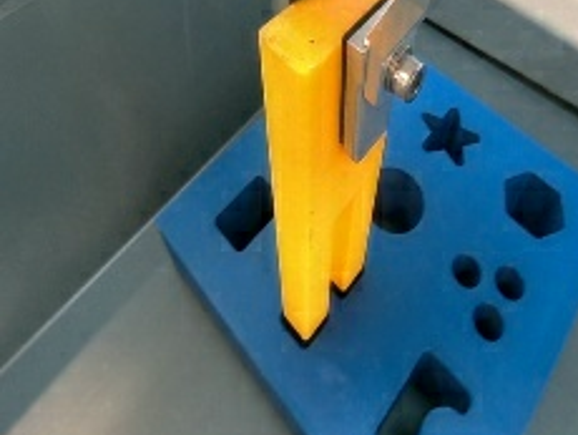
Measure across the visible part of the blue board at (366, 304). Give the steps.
Real size ~ 22.7 cm
Endpoints: (287, 414), (501, 119)
Apparent size = sqrt((501 - 287)**2 + (414 - 119)**2) = 364 px
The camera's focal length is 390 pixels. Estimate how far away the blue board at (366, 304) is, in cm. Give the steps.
Depth = focal length * real size / apparent size = 390 * 22.7 / 364 = 24.3 cm
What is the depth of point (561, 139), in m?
0.362
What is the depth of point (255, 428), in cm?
25.1
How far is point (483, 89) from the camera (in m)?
0.393
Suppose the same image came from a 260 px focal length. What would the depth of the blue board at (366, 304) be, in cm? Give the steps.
Depth = focal length * real size / apparent size = 260 * 22.7 / 364 = 16.2 cm
